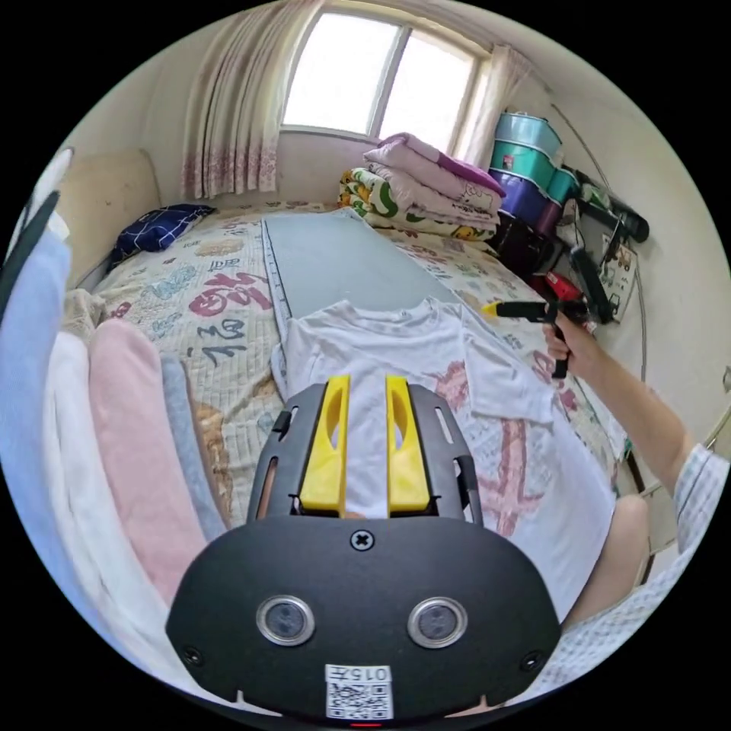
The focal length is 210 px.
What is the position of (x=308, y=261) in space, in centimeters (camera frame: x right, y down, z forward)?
(-16.8, -32.1, 55.9)

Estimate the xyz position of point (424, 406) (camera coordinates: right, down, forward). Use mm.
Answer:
(27, 16, 96)

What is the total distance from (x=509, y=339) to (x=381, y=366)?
469mm

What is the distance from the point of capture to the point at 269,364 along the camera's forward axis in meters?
0.34

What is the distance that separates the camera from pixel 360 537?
4.8cm

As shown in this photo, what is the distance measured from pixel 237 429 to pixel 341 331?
0.24 m

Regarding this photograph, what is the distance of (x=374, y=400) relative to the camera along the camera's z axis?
313 millimetres

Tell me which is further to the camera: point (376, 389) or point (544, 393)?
point (544, 393)

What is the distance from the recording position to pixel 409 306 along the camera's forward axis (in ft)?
1.64

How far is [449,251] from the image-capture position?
101.5cm

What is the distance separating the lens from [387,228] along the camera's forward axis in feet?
3.31

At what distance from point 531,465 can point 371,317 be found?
420mm

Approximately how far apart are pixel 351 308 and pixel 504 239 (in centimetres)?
173.3

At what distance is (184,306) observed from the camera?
36.5 centimetres

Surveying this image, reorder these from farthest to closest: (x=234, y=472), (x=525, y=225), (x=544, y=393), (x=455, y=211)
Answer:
(x=525, y=225)
(x=455, y=211)
(x=544, y=393)
(x=234, y=472)

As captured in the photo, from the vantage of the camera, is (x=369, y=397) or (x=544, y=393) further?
(x=544, y=393)

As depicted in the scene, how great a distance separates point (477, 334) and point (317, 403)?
49.5 centimetres

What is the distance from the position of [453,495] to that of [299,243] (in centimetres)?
80.9

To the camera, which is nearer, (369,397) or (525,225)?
(369,397)

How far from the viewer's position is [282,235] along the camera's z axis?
680 millimetres

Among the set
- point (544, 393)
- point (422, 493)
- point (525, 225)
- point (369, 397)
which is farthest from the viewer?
point (525, 225)

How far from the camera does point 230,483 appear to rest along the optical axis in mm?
218

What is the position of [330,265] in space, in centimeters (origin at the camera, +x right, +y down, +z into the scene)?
(-10.5, -30.6, 56.5)
